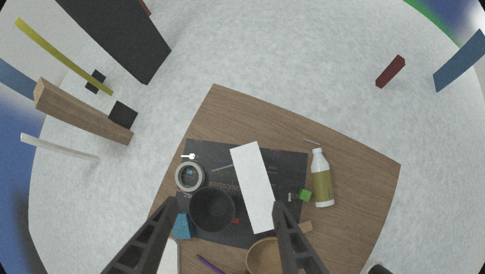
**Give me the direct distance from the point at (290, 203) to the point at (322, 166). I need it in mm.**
147

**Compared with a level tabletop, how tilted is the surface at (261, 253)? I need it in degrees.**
0

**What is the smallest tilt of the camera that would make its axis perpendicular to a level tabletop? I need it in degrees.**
17

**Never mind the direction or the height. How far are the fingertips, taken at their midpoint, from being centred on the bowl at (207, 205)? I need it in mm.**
134

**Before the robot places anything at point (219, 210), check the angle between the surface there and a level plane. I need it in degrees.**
0

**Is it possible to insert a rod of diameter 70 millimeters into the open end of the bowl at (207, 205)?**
yes

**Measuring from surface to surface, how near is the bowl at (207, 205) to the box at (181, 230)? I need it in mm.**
39

